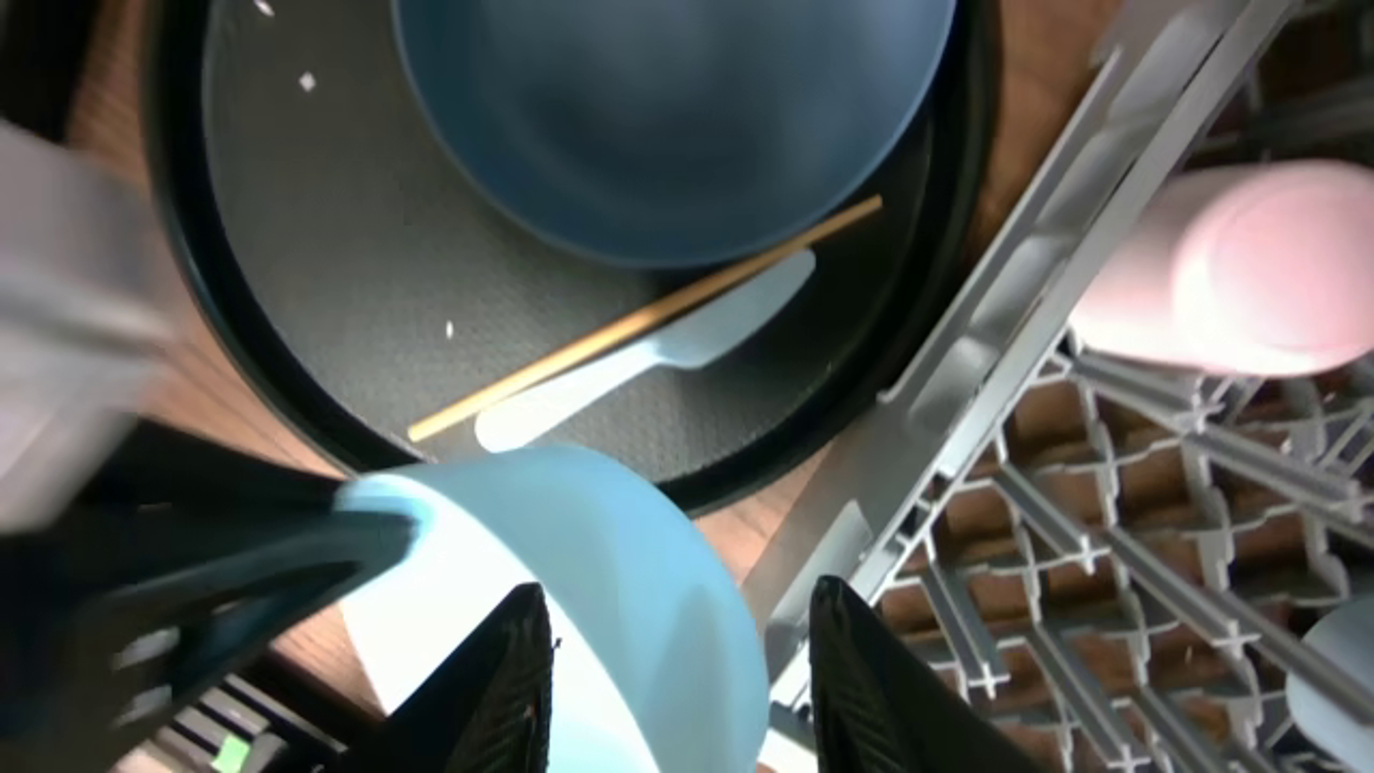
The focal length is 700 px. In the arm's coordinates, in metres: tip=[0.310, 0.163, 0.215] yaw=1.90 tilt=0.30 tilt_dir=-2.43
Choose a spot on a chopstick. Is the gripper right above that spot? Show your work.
Chopstick: at (640, 321)
Going straight down, the gripper lands at: (741, 390)
Error right in the picture ≈ -0.045 m
Error up in the picture ≈ 0.030 m
Picture right, in the arm's axes = (cos(yaw), sin(yaw)) = (cos(1.90), sin(1.90)) = (-0.323, 0.946)
Picture up, in the arm's axes = (-sin(yaw), cos(yaw)) = (-0.946, -0.323)
Move = error right · picture right + error up · picture up = -0.045 · (-0.323, 0.946) + 0.030 · (-0.946, -0.323) = (-0.014, -0.052) m
New position = tip + move = (0.310, 0.163) + (-0.014, -0.052) = (0.296, 0.111) m
Distance to move = √((-0.014)² + (-0.052)²) = 0.054 m
Lined up (within 0.02 m)? 0.054 ≥ 0.02, so no
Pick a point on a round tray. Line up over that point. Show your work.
Round tray: at (351, 256)
Going straight down, the gripper lands at: (741, 390)
Error right in the picture ≈ -0.184 m
Error up in the picture ≈ 0.059 m
Picture right, in the arm's axes = (cos(yaw), sin(yaw)) = (cos(1.90), sin(1.90)) = (-0.323, 0.946)
Picture up, in the arm's axes = (-sin(yaw), cos(yaw)) = (-0.946, -0.323)
Move = error right · picture right + error up · picture up = -0.184 · (-0.323, 0.946) + 0.059 · (-0.946, -0.323) = (0.004, -0.193) m
New position = tip + move = (0.310, 0.163) + (0.004, -0.193) = (0.314, -0.030) m
Distance to move = √(0.004² + (-0.193)²) = 0.193 m
Lined up already (within 0.02 m)? 0.193 ≥ 0.02, so no
